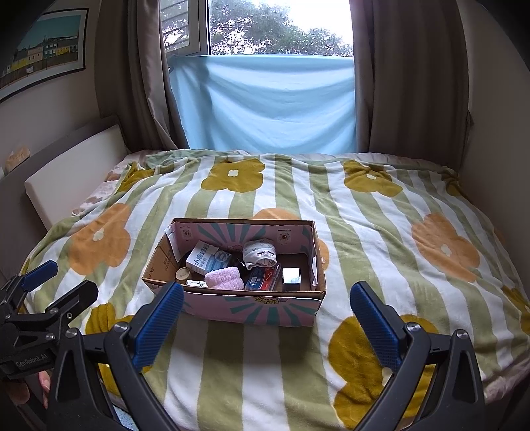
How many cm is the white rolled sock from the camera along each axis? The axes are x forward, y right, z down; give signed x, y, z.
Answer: (39.2, -0.9, 5.3)
